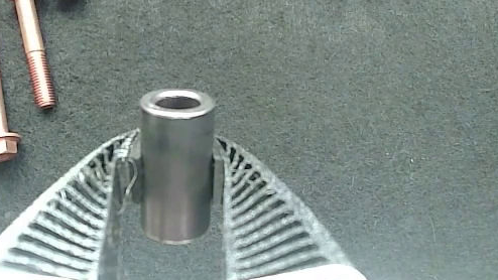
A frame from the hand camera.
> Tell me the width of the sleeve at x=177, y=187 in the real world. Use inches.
0.7 in
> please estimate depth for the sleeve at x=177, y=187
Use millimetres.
114 mm
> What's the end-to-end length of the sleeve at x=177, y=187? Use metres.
0.040 m
